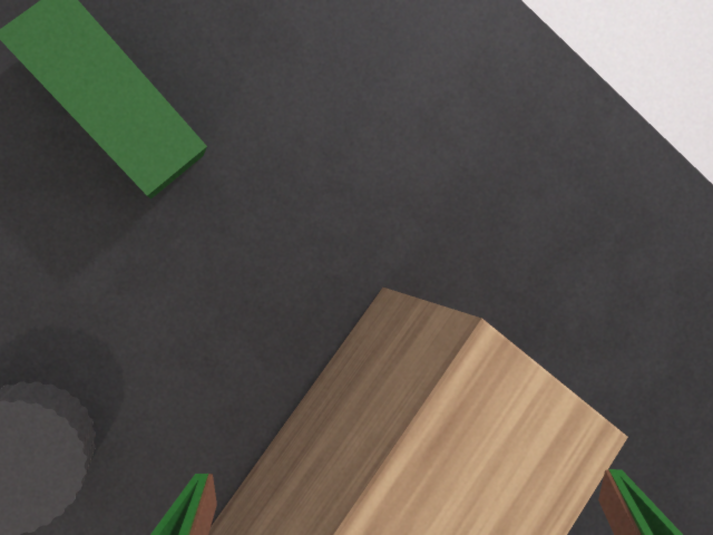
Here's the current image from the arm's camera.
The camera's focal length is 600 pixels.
Say the depth of the spot at column 65, row 49. I need it in inches. Format: JSON
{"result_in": 7.1}
Which is further off, the cap at pixel column 12, row 459 or the block at pixel column 427, row 438? Format: JSON
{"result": "cap"}
Using depth, how far is the cap at pixel column 12, row 459 from the block at pixel column 427, row 438, in inches? Format: JSON
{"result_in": 5.1}
Can you tell how far the spot at column 182, row 440 is from the camera, in inches? Format: JSON
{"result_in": 9.0}
